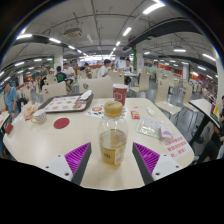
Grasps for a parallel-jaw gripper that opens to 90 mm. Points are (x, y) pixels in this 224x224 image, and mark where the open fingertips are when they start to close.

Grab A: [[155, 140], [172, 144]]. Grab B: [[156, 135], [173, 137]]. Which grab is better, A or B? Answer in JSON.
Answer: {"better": "B", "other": "slips"}

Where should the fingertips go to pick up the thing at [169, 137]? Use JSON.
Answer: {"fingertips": [[156, 135], [174, 137]]}

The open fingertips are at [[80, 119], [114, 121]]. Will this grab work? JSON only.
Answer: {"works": false, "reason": "finger_hits_object"}

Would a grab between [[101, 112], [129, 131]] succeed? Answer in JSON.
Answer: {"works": true}

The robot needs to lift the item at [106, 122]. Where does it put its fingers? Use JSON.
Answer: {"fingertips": [[94, 123], [131, 123]]}

